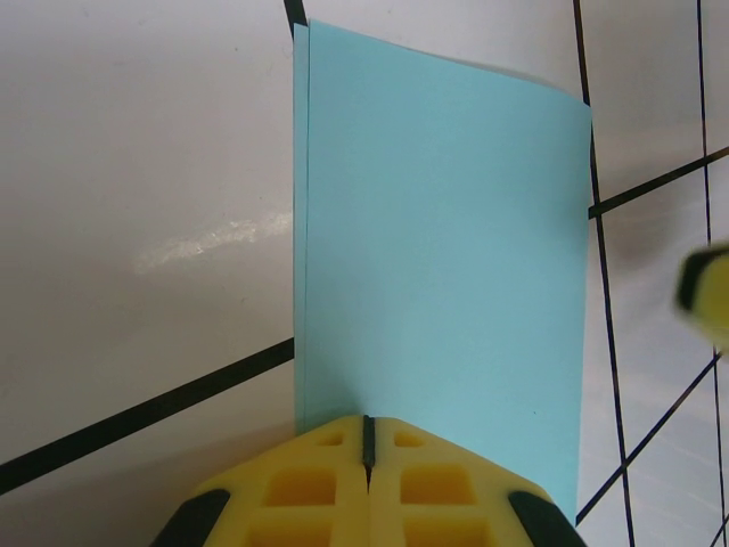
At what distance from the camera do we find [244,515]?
58mm

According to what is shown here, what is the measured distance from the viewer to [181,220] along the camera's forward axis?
2.86 inches

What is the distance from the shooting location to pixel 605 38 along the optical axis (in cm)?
14.6

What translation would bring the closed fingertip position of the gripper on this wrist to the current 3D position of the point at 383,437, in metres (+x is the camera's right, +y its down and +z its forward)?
(0.002, -0.005, -0.013)

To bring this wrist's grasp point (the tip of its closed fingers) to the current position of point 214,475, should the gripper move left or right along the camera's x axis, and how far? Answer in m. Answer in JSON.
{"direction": "left", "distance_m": 0.027}

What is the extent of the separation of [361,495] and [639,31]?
0.599ft

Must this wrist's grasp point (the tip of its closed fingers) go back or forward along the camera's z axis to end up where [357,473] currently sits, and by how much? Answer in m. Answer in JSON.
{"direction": "back", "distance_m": 0.025}

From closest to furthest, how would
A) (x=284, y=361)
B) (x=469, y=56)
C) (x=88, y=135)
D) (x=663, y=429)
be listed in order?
(x=88, y=135) → (x=284, y=361) → (x=469, y=56) → (x=663, y=429)

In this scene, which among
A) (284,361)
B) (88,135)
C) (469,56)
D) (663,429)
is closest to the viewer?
(88,135)

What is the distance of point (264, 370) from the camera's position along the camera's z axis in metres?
0.08

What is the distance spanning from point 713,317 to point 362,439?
7.9 centimetres

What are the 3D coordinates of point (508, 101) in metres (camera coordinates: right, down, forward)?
(0.039, -0.046, 0.119)

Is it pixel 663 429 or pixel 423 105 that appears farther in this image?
pixel 663 429

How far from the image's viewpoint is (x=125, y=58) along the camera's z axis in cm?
6.7

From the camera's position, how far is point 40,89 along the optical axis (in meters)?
0.06

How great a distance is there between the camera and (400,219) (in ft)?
0.33

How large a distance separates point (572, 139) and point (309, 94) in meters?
0.09

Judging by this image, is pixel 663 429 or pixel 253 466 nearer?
pixel 253 466

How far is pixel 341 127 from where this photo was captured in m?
0.09

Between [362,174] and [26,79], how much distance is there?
56mm

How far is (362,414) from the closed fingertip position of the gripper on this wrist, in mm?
5

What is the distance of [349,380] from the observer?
0.09m

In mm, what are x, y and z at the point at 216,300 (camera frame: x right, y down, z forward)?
(-25, 4, 77)

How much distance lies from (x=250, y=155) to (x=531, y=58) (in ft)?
0.29

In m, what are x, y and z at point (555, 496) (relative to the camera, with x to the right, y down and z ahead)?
(0.062, 0.071, 0.143)
